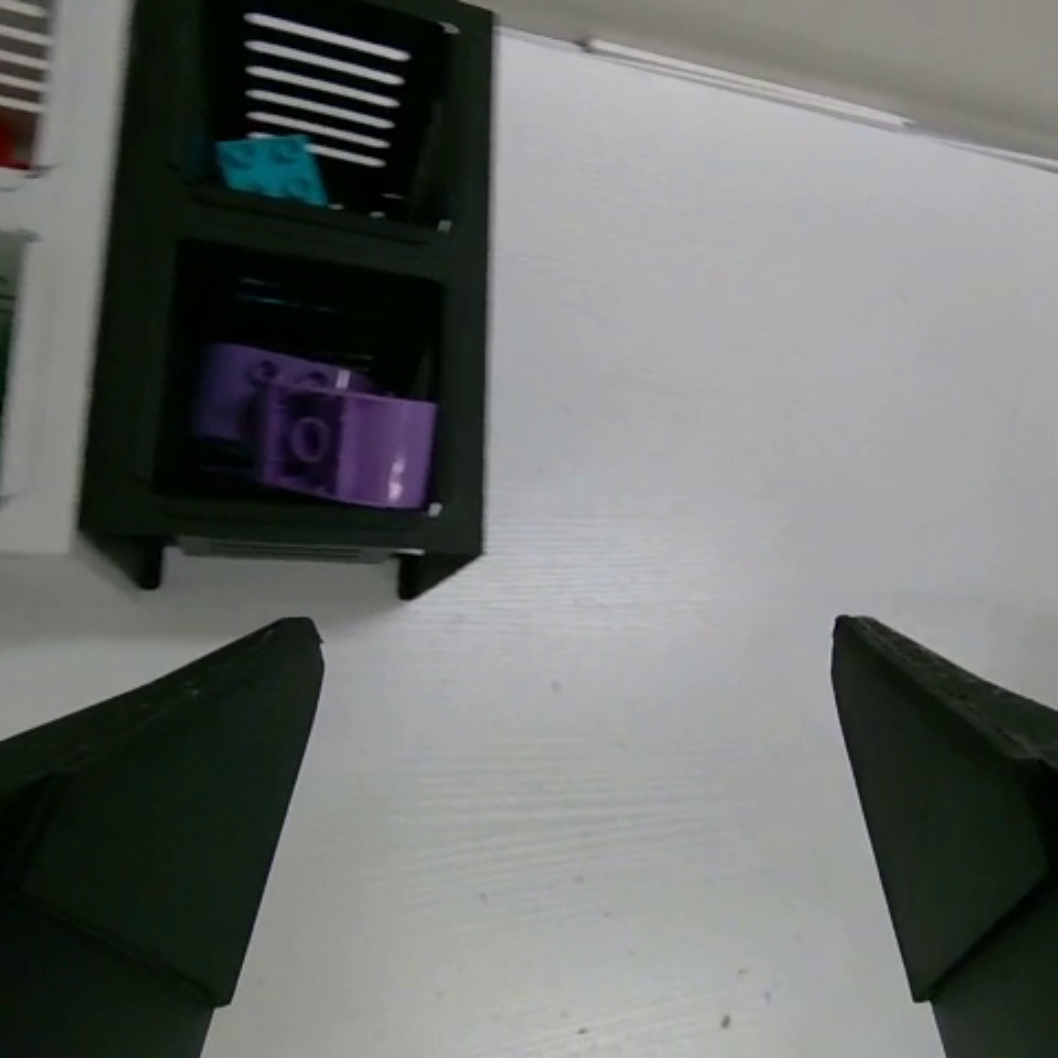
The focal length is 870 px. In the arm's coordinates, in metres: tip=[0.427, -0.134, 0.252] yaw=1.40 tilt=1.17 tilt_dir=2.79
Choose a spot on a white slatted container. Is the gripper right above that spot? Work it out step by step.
White slatted container: at (16, 236)
Spot straight below the gripper: (375, 706)
Error right in the image ≈ -0.118 m
Error up in the image ≈ 0.115 m
Image right, in the arm's axes = (cos(yaw), sin(yaw)) = (cos(1.40), sin(1.40)) = (0.170, 0.985)
Image up, in the arm's axes = (-sin(yaw), cos(yaw)) = (-0.985, 0.170)
Move = error right × image right + error up × image up = -0.118 × (0.170, 0.985) + 0.115 × (-0.985, 0.170) = (-0.133, -0.097) m
Goal = tip + move = (0.427, -0.134) + (-0.133, -0.097) = (0.294, -0.231) m
Distance to move = √((-0.133)² + (-0.097)²) = 0.165 m
Lined up (within 0.02 m)? 0.165 ≥ 0.02, so no
